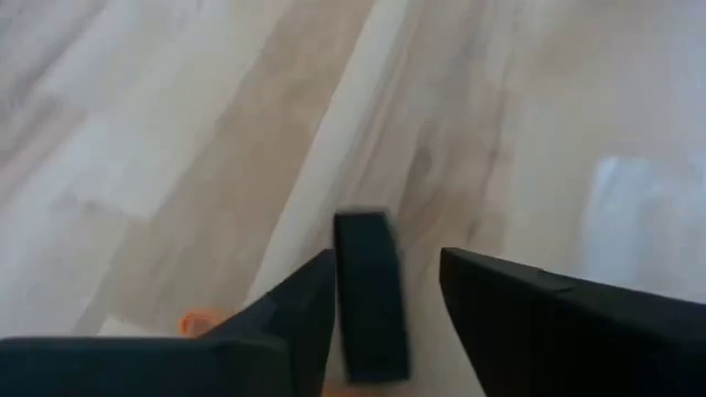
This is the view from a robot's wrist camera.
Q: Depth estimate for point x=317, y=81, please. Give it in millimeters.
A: 172mm
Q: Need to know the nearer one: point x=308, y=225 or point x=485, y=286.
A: point x=485, y=286
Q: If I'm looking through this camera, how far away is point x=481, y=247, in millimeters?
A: 141mm
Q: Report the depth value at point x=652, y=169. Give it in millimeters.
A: 159mm
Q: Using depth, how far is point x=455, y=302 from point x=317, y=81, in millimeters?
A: 123mm
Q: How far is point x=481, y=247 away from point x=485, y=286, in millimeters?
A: 66mm
